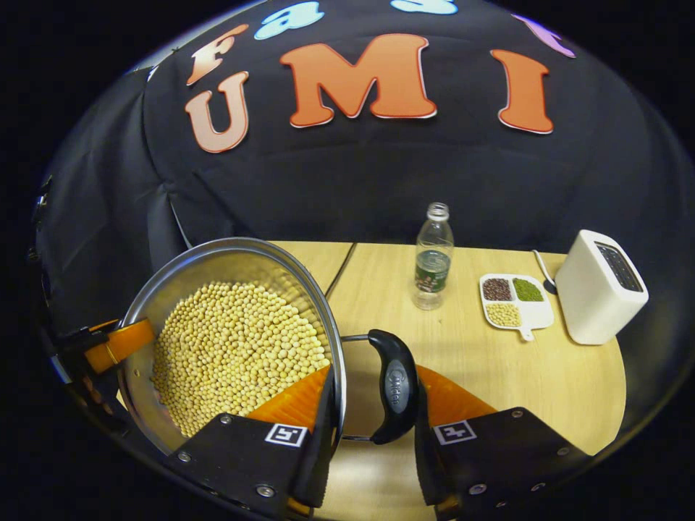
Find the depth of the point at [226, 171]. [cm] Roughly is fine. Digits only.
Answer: 71
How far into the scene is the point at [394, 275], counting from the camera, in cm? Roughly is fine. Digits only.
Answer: 58
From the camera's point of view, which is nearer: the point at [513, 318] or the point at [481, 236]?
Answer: point at [513, 318]
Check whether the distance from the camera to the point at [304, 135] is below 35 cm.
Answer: No
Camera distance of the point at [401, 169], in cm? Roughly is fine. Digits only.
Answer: 58
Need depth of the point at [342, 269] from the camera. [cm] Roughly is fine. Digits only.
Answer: 63
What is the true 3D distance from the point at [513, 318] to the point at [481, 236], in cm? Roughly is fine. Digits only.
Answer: 38
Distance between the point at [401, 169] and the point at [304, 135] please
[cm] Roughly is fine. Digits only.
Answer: 30
